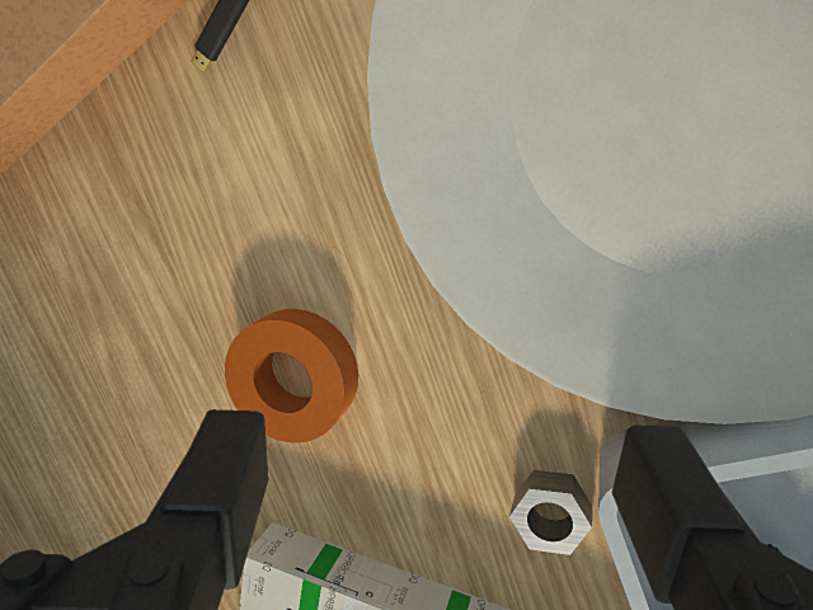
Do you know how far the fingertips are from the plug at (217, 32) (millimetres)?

The fingertips are 242 millimetres from the plug at (217, 32).

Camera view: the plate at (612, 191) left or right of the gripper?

The plate at (612, 191)? right.

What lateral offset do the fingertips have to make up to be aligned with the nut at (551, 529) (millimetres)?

About 62 millimetres to the right.

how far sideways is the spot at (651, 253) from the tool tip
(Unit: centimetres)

My estimate is 9.2 centimetres to the right.

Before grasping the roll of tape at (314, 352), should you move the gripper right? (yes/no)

No.

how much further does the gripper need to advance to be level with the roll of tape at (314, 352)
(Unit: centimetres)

Approx. 16.9 centimetres.

